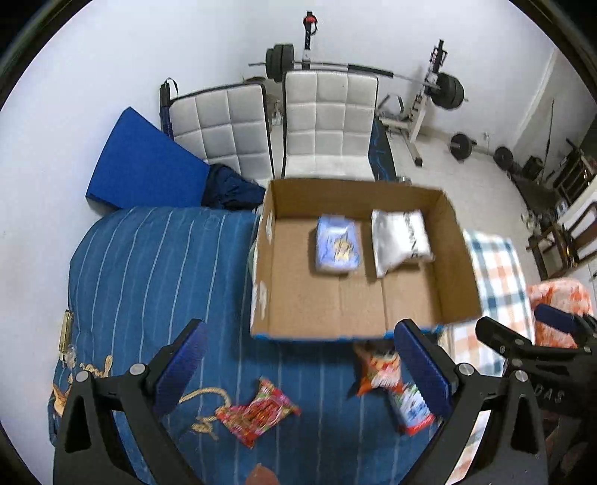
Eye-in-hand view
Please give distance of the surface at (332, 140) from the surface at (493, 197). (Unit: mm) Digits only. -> 1797
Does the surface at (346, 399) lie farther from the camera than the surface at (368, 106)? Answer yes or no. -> no
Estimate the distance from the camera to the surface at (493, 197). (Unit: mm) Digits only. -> 1548
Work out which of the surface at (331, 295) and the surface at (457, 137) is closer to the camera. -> surface at (331, 295)
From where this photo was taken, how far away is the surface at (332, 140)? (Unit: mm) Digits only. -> 936
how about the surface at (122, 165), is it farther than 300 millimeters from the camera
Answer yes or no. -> yes
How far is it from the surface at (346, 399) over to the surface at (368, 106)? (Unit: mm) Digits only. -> 997
